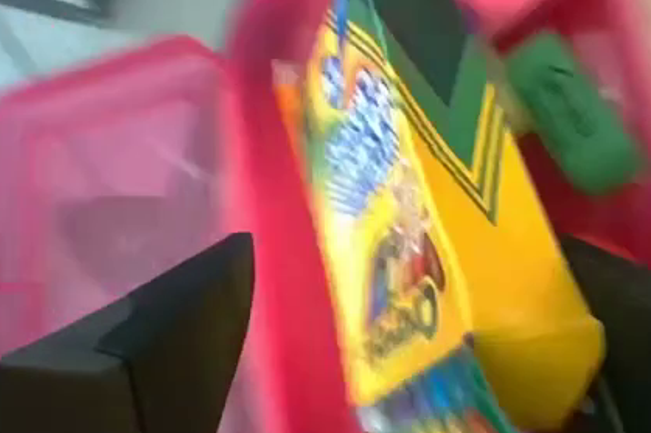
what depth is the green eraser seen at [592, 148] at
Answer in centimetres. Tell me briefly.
The green eraser seen at [592, 148] is at a depth of 14 cm.
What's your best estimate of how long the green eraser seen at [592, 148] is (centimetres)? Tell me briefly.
End to end, the green eraser seen at [592, 148] spans about 5 cm.
